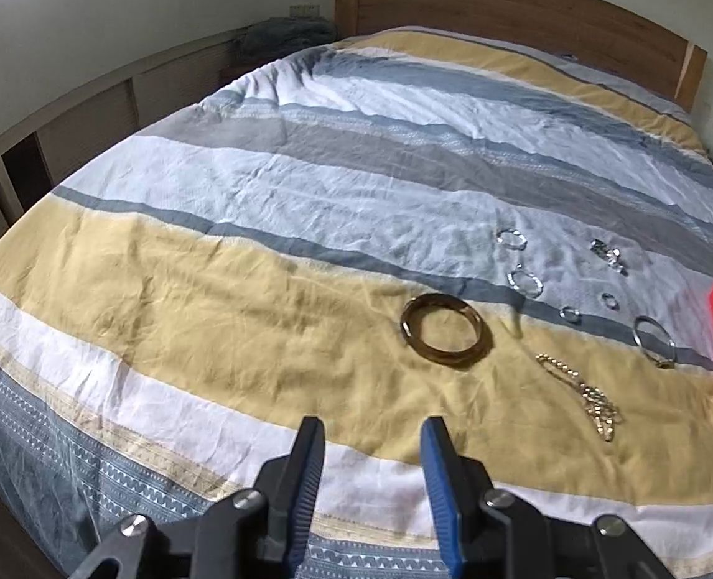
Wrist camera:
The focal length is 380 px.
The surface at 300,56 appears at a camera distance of 1066 millimeters.
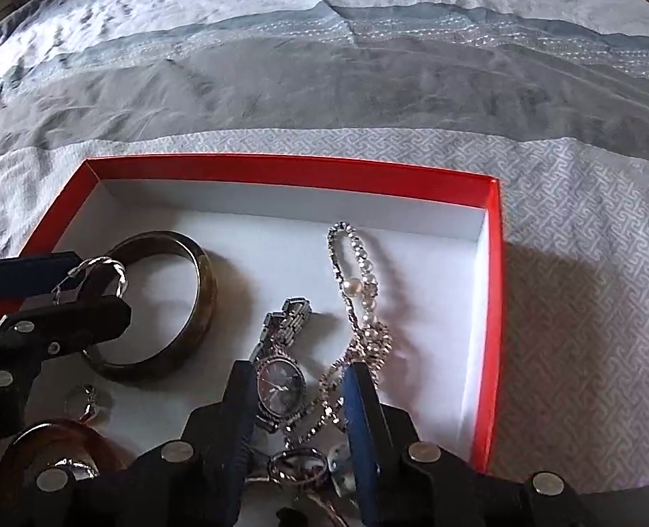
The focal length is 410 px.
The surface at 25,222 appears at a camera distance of 226 millimeters.
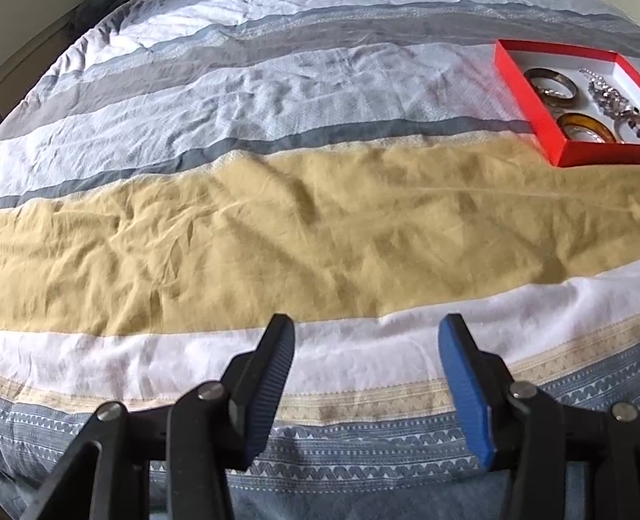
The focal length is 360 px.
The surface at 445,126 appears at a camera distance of 313 millimeters.
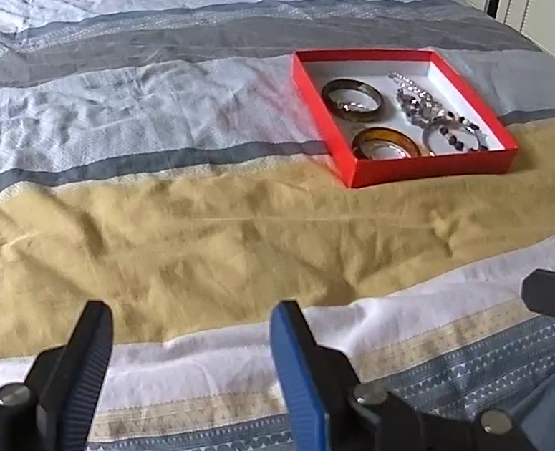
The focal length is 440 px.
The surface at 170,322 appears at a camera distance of 285 millimeters.
